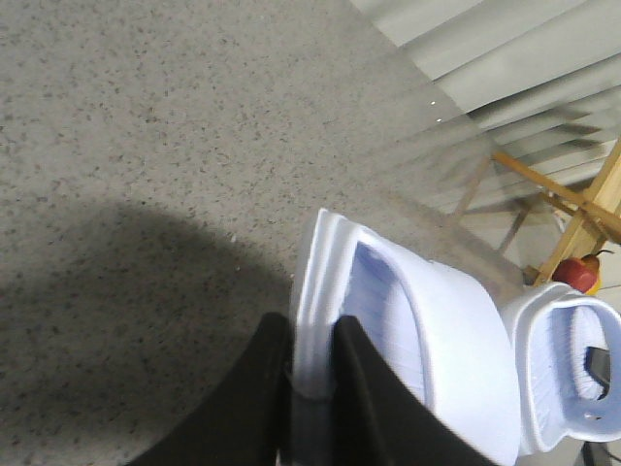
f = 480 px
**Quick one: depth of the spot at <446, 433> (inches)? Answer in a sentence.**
From where the picture was taken, the spot at <446, 433> is about 2.7 inches away.

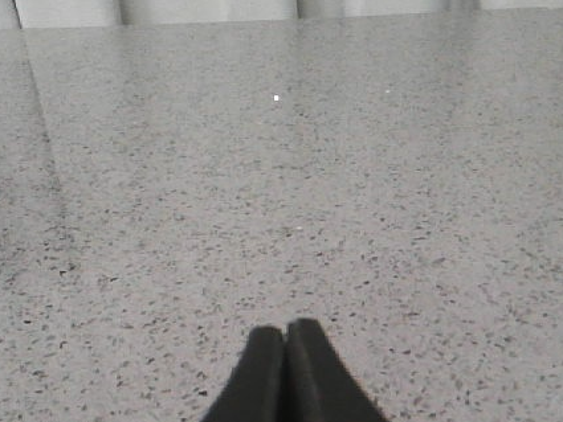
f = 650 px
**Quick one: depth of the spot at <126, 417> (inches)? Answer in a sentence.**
From where the picture was taken, the spot at <126, 417> is about 7.7 inches away.

